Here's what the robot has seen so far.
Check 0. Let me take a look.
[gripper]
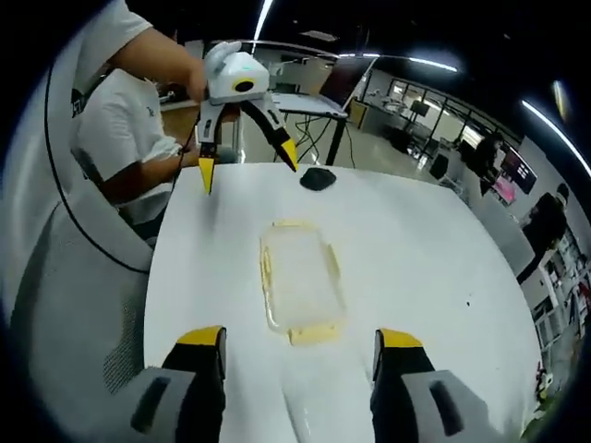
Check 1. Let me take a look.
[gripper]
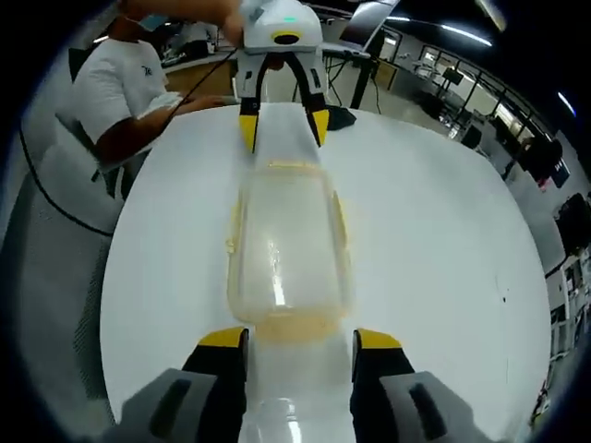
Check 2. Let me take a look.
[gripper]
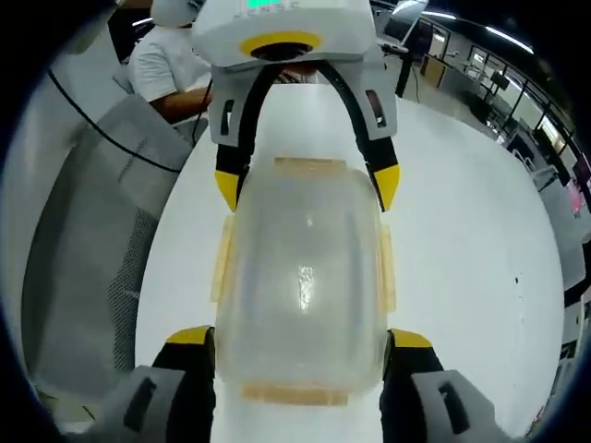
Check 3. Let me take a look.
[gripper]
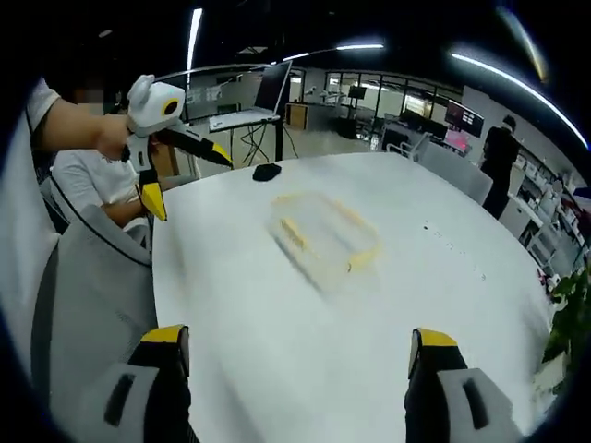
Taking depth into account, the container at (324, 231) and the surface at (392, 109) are 206 inches apart.
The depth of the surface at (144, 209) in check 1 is 8 inches.
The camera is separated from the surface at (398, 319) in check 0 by 10 inches.
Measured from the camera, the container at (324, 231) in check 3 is 15 inches away.
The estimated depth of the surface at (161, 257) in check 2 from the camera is 8 inches.
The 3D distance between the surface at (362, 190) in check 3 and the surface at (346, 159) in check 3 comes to 11 inches.
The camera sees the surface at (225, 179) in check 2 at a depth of 6 inches.
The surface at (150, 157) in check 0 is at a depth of 19 inches.
